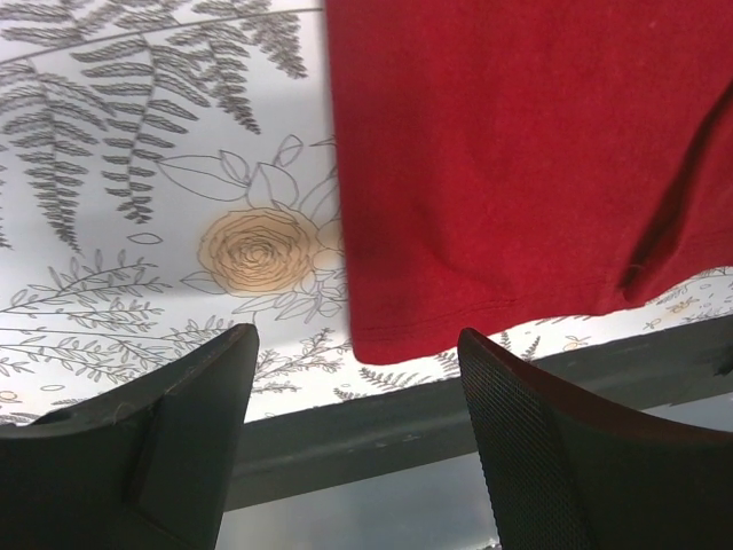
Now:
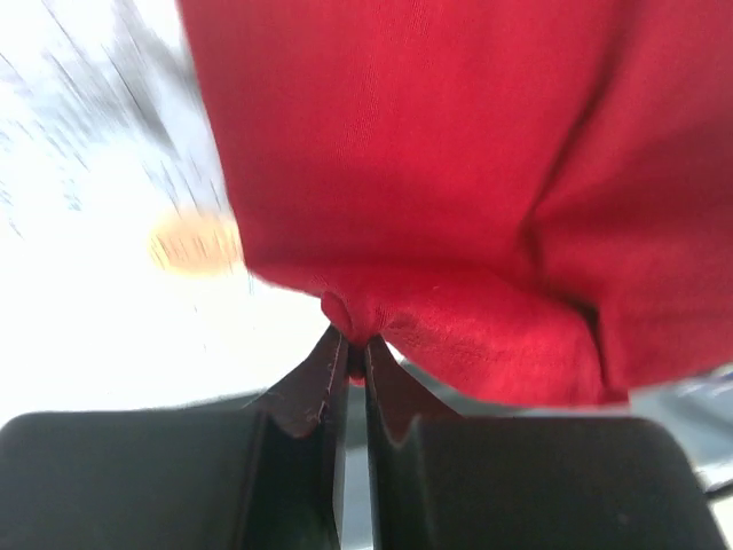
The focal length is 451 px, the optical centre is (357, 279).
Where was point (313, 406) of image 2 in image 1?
on the gripper
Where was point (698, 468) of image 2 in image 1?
on the gripper
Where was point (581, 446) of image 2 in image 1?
on the gripper
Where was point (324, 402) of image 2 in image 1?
on the gripper
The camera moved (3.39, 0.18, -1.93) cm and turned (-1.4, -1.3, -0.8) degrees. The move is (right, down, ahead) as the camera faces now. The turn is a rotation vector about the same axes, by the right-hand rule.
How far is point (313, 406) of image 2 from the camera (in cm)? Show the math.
Same point in image 1: it moves with the camera, so can't triangulate
Depth by eye ≈ 8.1 cm
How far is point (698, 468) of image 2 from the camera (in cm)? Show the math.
Same point in image 1: it moves with the camera, so can't triangulate
Depth by eye ≈ 3.1 cm
